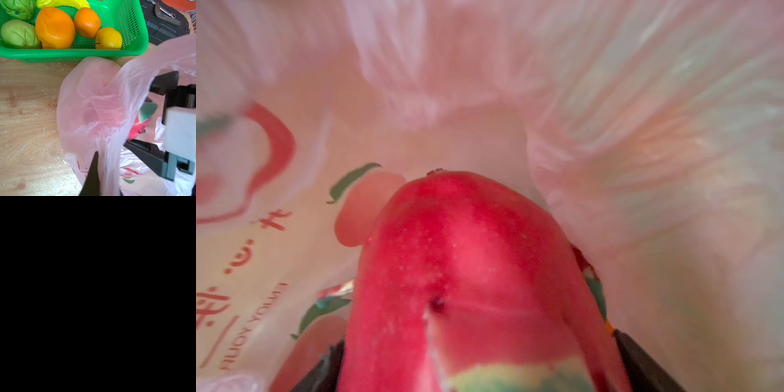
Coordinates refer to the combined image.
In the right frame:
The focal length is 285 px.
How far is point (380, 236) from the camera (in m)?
0.078
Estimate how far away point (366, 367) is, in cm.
6.2
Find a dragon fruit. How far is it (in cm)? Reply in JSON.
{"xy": [463, 257], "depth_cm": 6.7}
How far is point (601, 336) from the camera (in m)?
0.073
